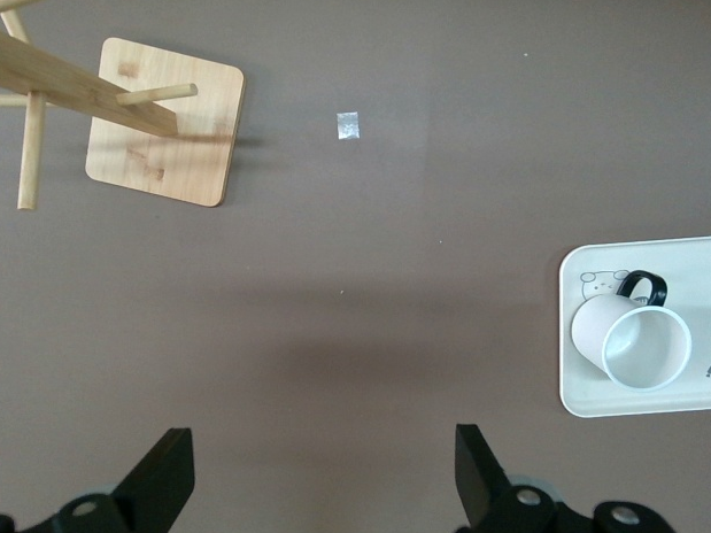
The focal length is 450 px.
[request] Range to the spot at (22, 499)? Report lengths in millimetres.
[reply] 574 mm
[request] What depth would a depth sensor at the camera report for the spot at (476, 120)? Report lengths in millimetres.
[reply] 511 mm
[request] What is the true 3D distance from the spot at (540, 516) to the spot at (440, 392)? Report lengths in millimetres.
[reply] 476 mm
